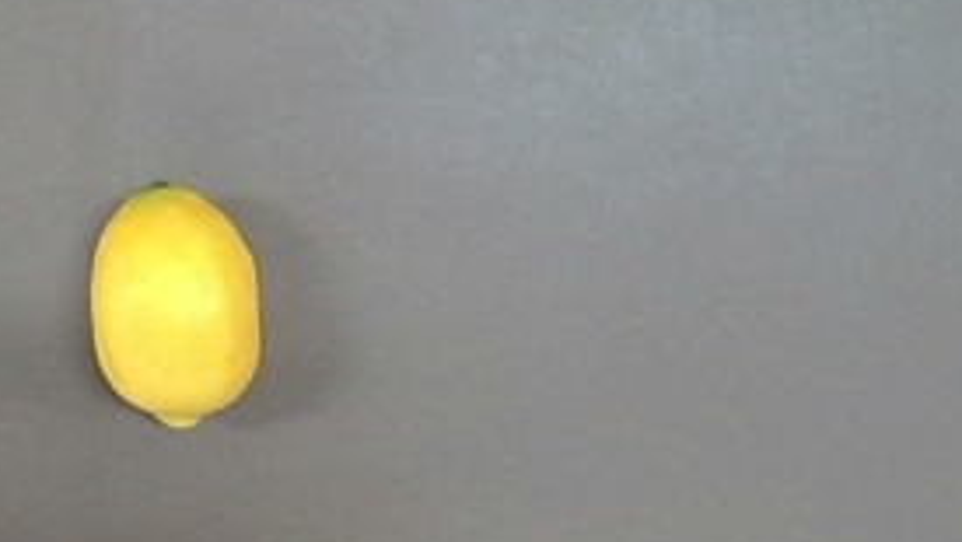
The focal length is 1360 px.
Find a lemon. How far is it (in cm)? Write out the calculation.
Position in the image: (173, 274)
Endpoints: (176, 187), (176, 428)
Apparent size = 428 - 187 = 241 px
Actual size ≈ 9.0 cm
Distance from the camera = focal length * actual size / apparent size = 1360 * 9.0 / 241 = 50.8 cm
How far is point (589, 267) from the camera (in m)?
0.536
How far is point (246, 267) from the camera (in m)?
0.505
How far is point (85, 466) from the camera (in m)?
0.563
